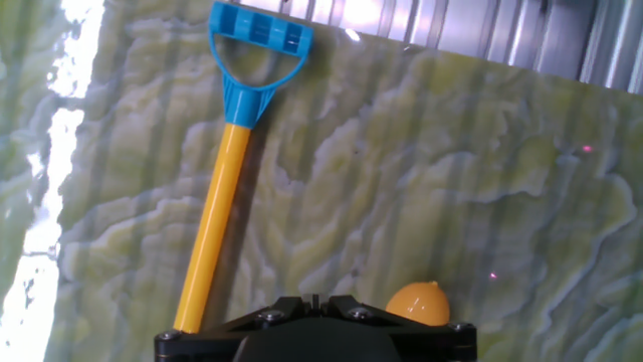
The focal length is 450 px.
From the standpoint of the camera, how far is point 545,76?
356 mm

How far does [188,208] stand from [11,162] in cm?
14.4

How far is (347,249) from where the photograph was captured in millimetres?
364

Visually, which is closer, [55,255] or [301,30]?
[301,30]

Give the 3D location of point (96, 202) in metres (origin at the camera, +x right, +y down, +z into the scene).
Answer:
(-0.181, 0.020, 0.361)

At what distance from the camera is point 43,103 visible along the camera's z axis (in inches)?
14.06

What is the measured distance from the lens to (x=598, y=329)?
367mm

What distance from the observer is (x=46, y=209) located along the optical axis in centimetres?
36.2

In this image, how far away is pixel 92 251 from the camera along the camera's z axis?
0.364m

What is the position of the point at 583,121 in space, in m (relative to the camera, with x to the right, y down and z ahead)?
(0.202, -0.044, 0.357)

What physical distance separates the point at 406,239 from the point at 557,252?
120mm

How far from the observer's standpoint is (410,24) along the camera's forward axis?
1.166 feet

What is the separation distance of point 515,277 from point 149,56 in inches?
13.29

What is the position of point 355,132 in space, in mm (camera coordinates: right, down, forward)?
(24, -35, 358)

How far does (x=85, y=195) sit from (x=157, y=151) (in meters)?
0.067

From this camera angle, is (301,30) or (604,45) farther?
(604,45)

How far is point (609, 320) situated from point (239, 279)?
0.982 ft

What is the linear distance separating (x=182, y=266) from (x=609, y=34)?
0.383 metres

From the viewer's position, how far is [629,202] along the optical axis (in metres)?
0.361

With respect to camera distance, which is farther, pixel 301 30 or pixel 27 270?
pixel 27 270

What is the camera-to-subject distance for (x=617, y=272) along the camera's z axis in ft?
1.195
